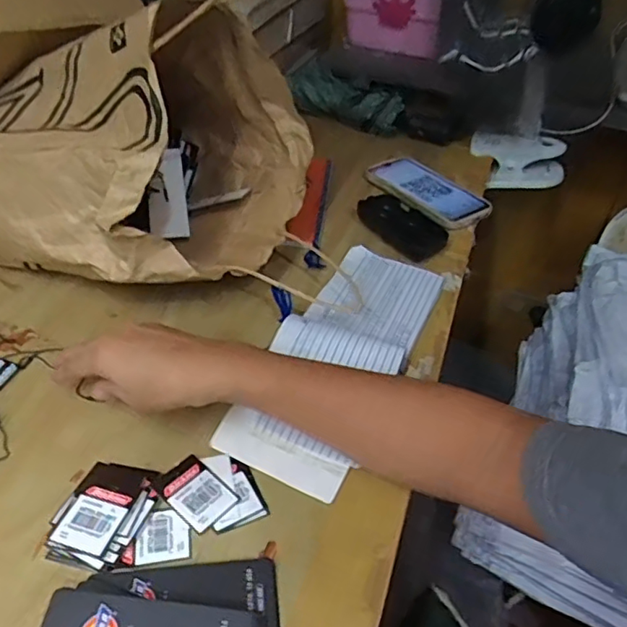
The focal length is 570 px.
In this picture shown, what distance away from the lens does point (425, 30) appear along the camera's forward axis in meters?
0.89

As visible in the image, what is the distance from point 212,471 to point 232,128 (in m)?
0.37

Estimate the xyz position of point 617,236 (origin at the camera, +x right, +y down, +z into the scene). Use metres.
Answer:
(0.492, -0.124, 0.926)

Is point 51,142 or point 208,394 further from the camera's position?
point 51,142

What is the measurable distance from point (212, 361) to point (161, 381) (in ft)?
0.12

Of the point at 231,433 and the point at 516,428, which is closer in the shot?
the point at 516,428

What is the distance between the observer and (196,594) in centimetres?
33.5

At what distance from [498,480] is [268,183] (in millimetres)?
372

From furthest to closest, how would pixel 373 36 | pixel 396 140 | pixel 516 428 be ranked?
pixel 373 36 → pixel 396 140 → pixel 516 428

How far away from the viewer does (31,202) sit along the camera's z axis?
1.480 ft

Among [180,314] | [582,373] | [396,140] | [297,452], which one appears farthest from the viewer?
[396,140]

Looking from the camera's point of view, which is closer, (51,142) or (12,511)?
(12,511)

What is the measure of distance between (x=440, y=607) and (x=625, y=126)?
0.69 meters

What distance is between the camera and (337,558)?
36.5 cm

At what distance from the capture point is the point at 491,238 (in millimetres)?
1152

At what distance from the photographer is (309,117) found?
2.808 feet

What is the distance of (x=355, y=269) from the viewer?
1.899ft

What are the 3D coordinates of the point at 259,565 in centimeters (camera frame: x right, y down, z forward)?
(-3.3, 15.4, 35.1)

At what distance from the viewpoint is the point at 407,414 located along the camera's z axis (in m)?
0.37

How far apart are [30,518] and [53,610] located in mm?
86

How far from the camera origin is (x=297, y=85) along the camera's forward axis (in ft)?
2.78

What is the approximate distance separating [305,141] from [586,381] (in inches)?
17.51

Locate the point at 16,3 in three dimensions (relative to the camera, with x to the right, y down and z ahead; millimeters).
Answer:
(-268, -280, 517)
